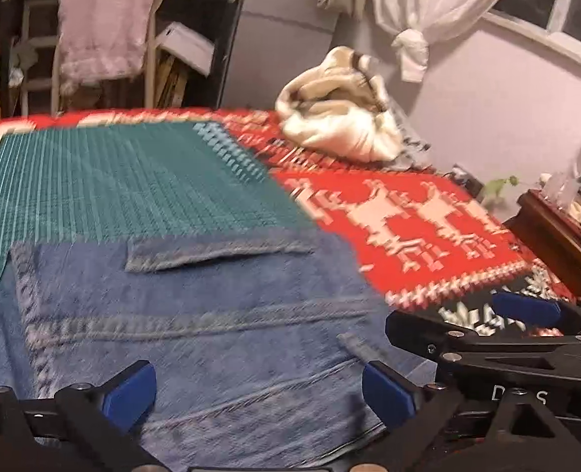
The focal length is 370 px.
I want the one farther from the camera, the blue denim garment at pixel (181,310) or the wooden side table at pixel (570,236). -> The wooden side table
Give me the difference in range between the green cutting mat at pixel (101,181) and pixel (283,316), the first being farther. -> Approx. 11.8 centimetres
What's the depth of pixel (561,134) in this frame? -> Approx. 93.9 centimetres
